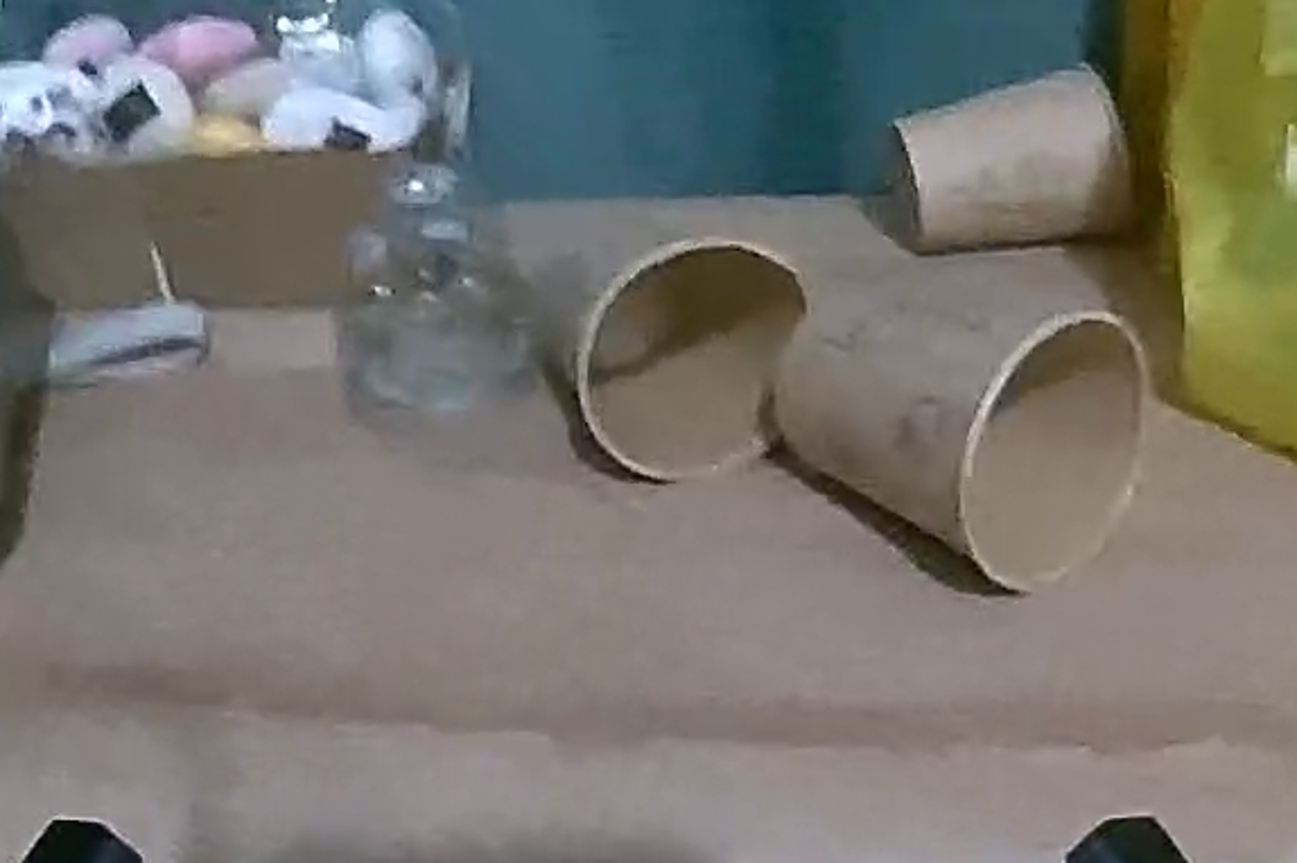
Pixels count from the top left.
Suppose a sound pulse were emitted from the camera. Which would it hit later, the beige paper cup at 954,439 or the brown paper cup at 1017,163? the brown paper cup
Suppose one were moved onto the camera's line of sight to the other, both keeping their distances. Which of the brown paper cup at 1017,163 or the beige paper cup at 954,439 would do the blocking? the beige paper cup
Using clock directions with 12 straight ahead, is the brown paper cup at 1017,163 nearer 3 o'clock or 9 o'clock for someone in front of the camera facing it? 9 o'clock
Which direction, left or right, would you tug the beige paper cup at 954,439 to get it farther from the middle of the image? right
